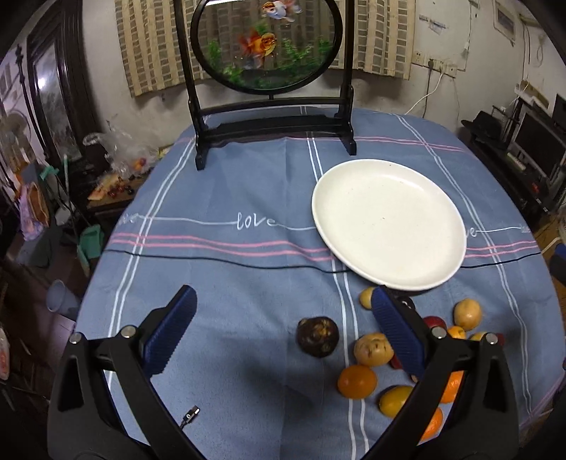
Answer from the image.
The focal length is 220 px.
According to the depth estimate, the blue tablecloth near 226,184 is 38.8 cm from the camera.
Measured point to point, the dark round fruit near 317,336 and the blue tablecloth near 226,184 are 30.2 cm apart.
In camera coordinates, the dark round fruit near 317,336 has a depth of 19.5 cm.
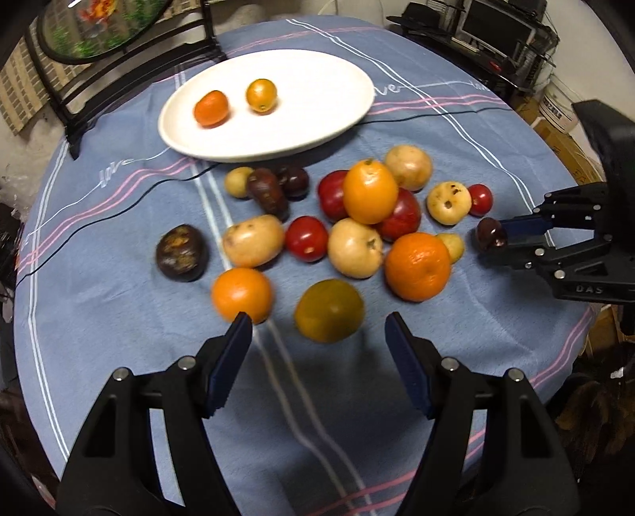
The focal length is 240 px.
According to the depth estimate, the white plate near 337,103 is 25.3 cm from the camera.
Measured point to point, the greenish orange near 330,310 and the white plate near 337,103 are 24.2 cm apart.
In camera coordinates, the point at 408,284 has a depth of 14.3 cm.
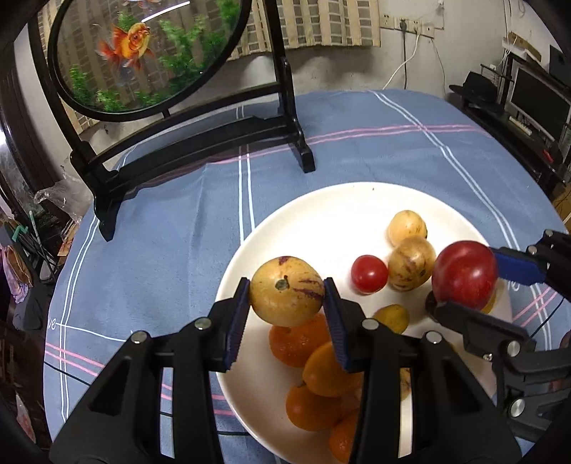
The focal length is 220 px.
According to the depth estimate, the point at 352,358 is 6.4 cm from the camera.
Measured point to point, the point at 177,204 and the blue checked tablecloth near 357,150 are 26.7 cm apart.
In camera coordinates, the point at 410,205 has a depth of 19.5 cm.
